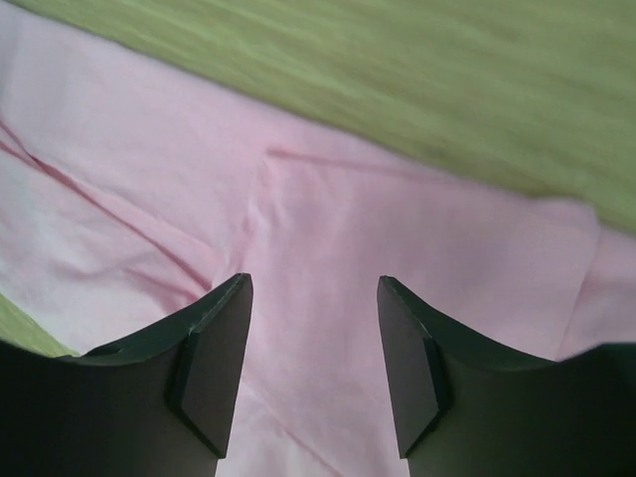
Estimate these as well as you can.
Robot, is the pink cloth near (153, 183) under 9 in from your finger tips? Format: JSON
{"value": true}
